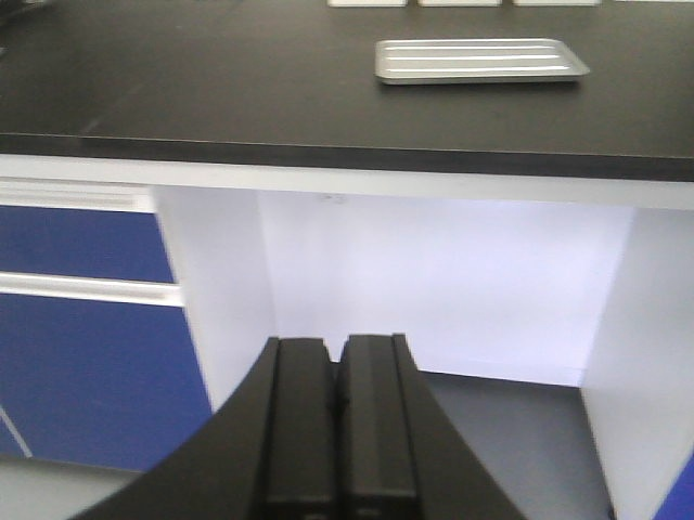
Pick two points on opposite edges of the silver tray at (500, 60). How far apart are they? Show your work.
True span ~ 24.5 cm
Edges: (375, 62), (578, 59)
Span in the image = sqrt((578 - 375)**2 + (62 - 59)**2) = 203 px
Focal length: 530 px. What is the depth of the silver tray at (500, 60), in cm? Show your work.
Depth = focal length * true span / span in the image = 530 * 24.5 / 203 = 64.0 cm
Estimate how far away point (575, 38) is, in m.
0.73
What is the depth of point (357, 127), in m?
0.54
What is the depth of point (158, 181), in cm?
57.9
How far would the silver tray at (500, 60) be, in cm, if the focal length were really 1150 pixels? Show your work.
Depth = focal length * true span / span in the image = 1150 * 24.5 / 203 = 138.8 cm
